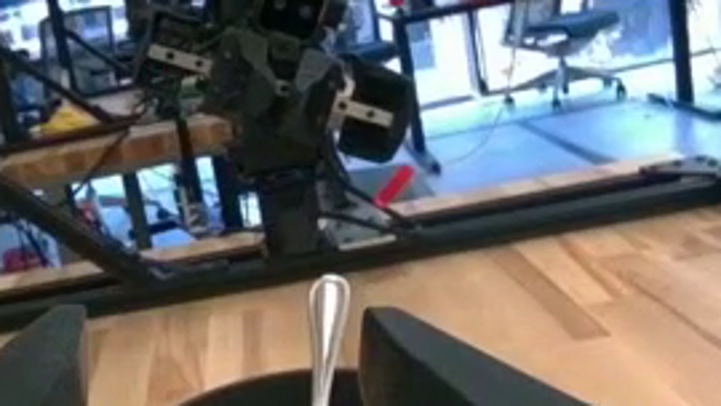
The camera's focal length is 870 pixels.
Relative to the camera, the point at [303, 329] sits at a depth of 686mm.
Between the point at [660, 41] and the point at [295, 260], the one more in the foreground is the point at [295, 260].
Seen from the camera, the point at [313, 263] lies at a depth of 784mm.
